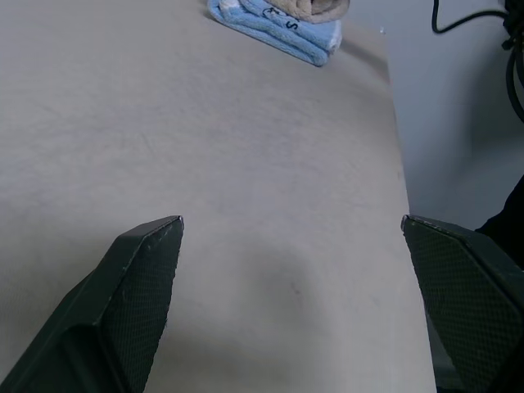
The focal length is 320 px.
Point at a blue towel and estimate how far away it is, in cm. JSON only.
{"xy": [308, 41], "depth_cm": 37.0}
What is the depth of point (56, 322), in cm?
5.6
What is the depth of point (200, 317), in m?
0.124
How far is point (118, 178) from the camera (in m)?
0.160
